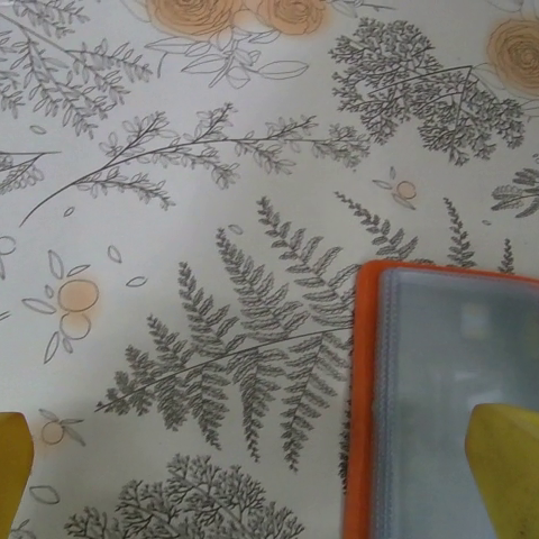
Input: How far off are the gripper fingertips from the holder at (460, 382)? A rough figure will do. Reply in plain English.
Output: Distance from the claw tips to the holder at (460, 382) is estimated at 4 in.
